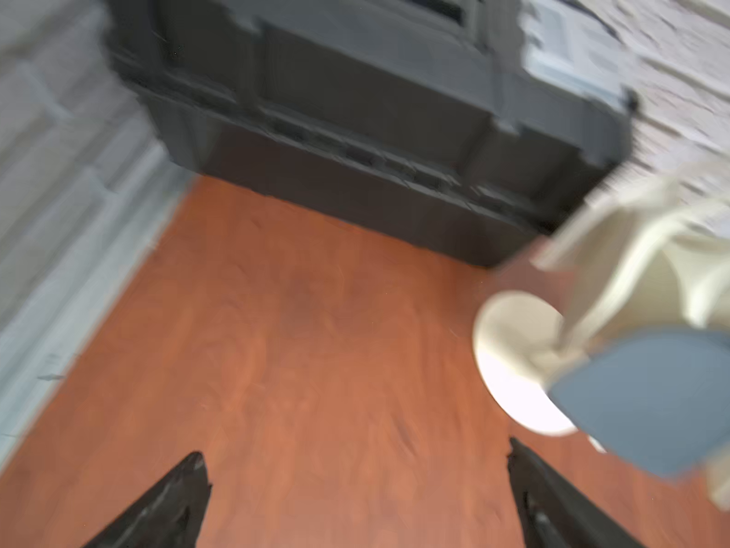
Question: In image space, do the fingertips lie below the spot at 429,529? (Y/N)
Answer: N

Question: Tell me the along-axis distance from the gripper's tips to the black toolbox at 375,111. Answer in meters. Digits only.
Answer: 0.197

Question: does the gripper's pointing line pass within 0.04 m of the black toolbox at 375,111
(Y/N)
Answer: N

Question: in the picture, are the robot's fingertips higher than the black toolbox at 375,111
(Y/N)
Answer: N

